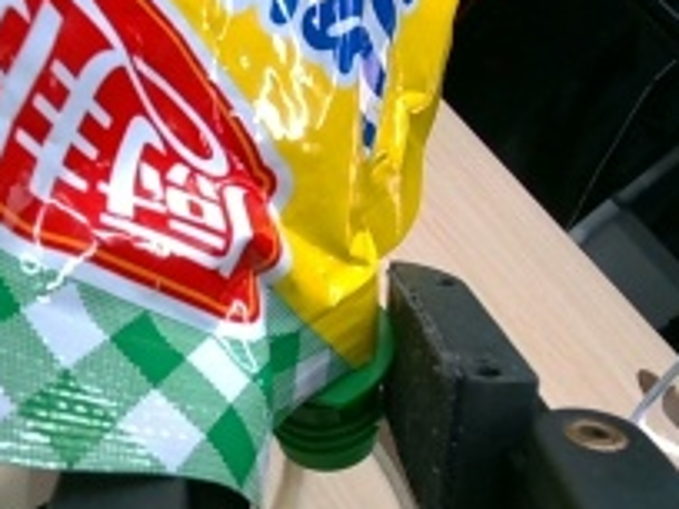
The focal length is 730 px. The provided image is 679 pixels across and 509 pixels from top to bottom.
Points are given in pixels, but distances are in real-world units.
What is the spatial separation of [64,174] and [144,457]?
26 millimetres

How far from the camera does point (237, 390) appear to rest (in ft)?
0.235

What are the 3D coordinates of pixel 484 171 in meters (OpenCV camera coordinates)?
(0.103, -0.060, 0.544)

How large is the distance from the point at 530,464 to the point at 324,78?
46 mm

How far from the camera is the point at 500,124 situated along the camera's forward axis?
1909 mm

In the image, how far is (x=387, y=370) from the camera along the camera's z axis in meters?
0.103

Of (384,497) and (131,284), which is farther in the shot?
(384,497)

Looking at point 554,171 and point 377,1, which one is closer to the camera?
point 377,1

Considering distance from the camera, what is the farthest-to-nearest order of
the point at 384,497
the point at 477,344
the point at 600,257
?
the point at 600,257 → the point at 384,497 → the point at 477,344

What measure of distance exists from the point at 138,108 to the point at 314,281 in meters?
0.029

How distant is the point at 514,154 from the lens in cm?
191.0

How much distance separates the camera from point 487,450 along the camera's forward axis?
7.9 centimetres

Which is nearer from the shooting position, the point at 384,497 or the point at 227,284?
the point at 227,284

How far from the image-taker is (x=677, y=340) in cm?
118.3

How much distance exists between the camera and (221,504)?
0.240ft

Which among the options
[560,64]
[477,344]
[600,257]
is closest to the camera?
[477,344]

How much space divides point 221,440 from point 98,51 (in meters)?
0.037

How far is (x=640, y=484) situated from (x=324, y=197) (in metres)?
0.042

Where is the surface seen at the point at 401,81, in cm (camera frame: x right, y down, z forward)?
(0.8, -2.3, 9.7)

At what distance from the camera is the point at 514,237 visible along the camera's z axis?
1.625 ft

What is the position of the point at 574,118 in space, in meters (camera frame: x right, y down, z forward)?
(0.561, -0.330, 1.838)

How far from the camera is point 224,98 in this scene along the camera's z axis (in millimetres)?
71
